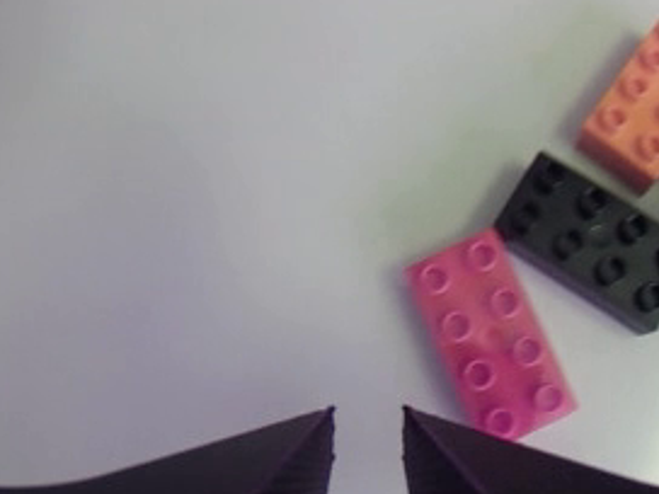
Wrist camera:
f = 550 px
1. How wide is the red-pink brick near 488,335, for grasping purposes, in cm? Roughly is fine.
I'd say 3cm.
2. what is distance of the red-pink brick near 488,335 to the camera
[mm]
Roughly 165mm.
